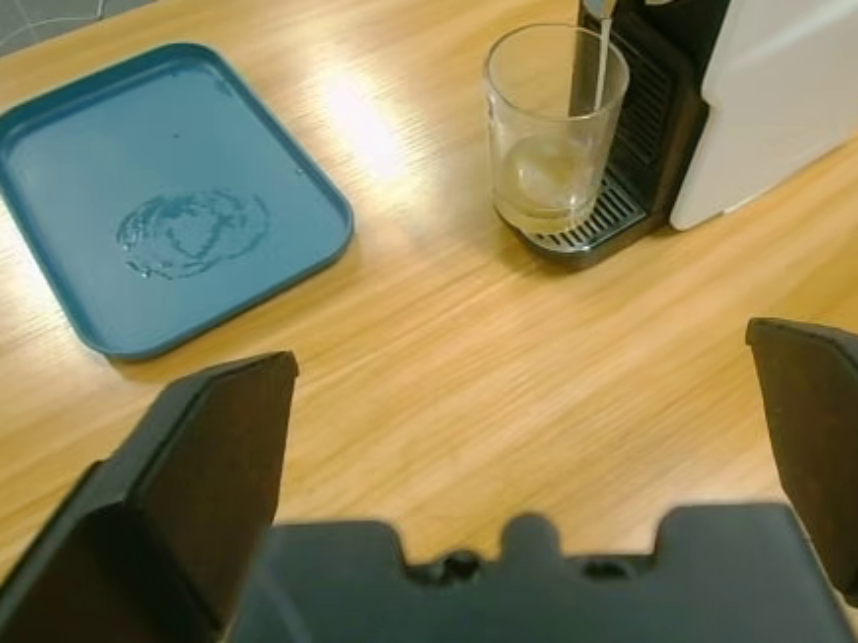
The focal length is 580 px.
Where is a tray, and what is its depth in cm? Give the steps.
Pixel: (160, 196)
Edges: (35, 258), (281, 128)
Size in the image = √((281 - 35)² + (258 - 128)²) = 278 px
Real size ≈ 17.2 cm
Depth = focal length × real size / size in the image = 580 × 17.2 / 278 = 35.9 cm
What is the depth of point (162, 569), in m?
0.077
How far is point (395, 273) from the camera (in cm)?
36.6
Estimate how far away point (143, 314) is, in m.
0.342
